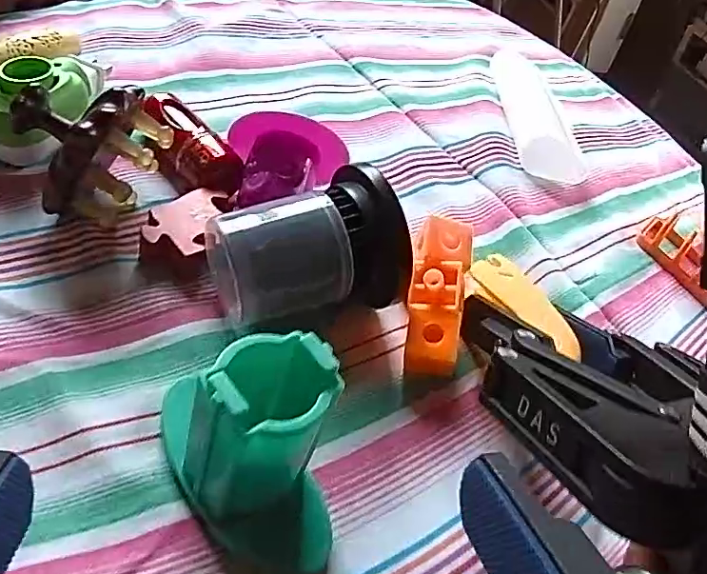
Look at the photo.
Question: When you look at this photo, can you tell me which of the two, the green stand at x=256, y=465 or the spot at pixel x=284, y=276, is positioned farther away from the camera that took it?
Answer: The spot at pixel x=284, y=276 is deeper.

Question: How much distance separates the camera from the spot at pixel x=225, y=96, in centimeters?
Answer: The depth is 33.0 centimeters.

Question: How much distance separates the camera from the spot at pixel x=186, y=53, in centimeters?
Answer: Its depth is about 35.1 centimeters.

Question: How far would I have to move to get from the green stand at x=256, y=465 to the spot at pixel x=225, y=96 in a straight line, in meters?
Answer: It's about 0.253 meters.

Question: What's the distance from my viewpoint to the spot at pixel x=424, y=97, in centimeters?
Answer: Somewhere near 40.3 centimeters.

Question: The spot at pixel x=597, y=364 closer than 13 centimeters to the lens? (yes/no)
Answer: no

